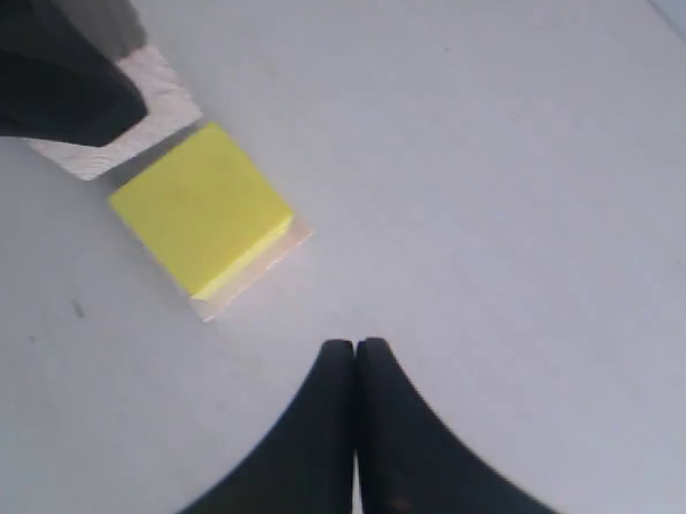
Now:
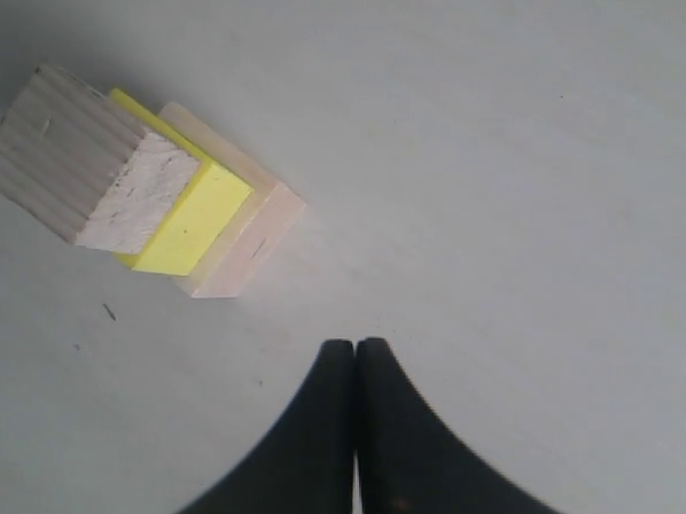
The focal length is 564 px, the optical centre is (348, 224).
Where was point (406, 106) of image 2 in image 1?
[411, 174]
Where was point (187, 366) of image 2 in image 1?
[155, 378]
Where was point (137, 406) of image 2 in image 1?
[92, 410]
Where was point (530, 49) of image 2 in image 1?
[522, 152]
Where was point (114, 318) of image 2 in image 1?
[81, 315]
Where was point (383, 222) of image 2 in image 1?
[372, 274]
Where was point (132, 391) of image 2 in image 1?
[90, 394]
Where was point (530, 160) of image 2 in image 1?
[505, 247]
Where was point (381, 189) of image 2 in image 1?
[375, 244]
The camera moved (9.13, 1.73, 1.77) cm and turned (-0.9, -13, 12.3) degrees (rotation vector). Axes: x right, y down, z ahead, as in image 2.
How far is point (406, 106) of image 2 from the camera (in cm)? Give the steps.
In image 1: (411, 174)
Lens distortion: small
Without the rotation = (411, 174) rotated by (0.9, 13, -12.3) degrees = (531, 135)
Parallax in x = 531 - 406 = 125 px
Pixels from centre = 531 - 348 = 183 px
Depth = (focal length × move right - pixels from centre × move ahead) / parallax = (564 × 9.13 - 183 × 1.77) / 125 = (5149.32 - 323.91) / 125 = 4825.41 / 125 = 38.6 cm
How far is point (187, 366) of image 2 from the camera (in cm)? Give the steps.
In image 1: (155, 378)
Lens distortion: small
Without the rotation = (155, 378) rotated by (0.9, 13, -12.3) degrees = (323, 385)
Parallax in x = 323 - 187 = 136 px
Pixels from centre = 323 - 348 = -25 px
Depth = (focal length × move right - pixels from centre × move ahead) / parallax = (564 × 9.13 - (-25) × 1.77) / 136 = (5149.32 - (-44.25)) / 136 = 5193.57 / 136 = 38.2 cm
